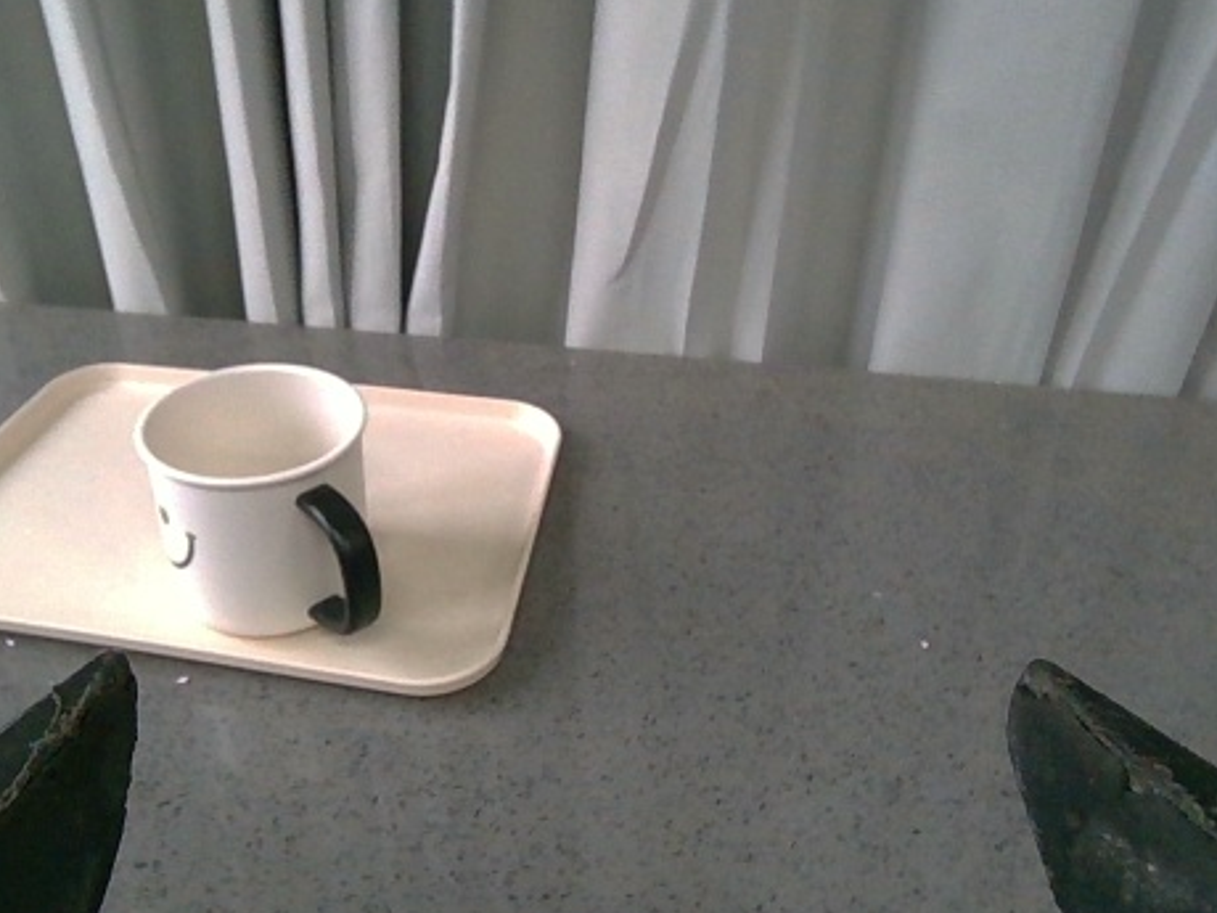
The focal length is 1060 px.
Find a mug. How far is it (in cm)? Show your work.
Pixel: (255, 445)
Edges: (246, 365), (268, 634)
Apparent size = √((268 - 246)² + (634 - 365)²) = 270 px
Physical size ≈ 12.0 cm
Distance = focal length × physical size / apparent size = 1060 × 12.0 / 270 = 47.1 cm
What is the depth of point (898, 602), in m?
0.469
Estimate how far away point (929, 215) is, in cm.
58.5
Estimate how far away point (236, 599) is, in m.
0.436
